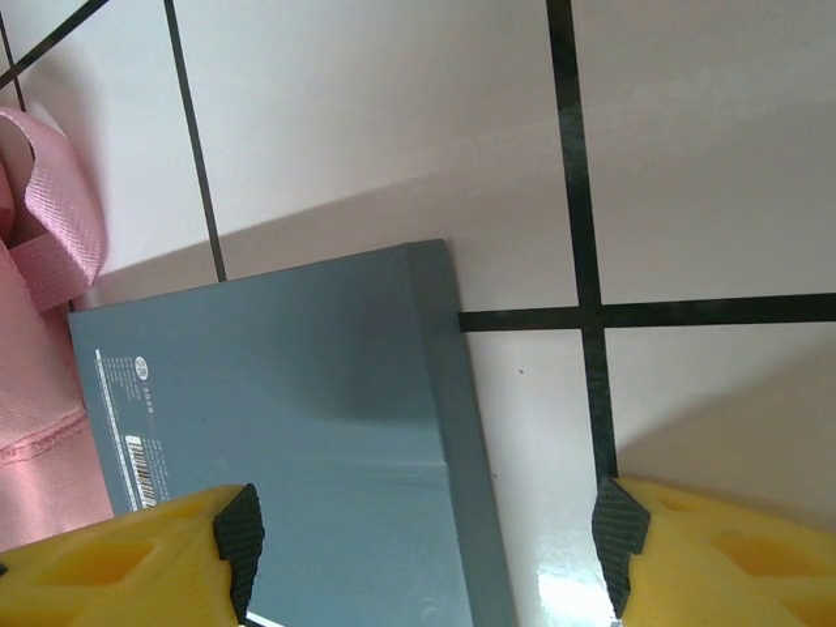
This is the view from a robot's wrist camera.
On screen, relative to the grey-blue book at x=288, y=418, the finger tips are lower.
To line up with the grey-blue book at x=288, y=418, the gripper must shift left.
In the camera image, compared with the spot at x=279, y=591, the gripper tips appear higher.
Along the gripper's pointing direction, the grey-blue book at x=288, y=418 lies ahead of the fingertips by 2.6 cm.
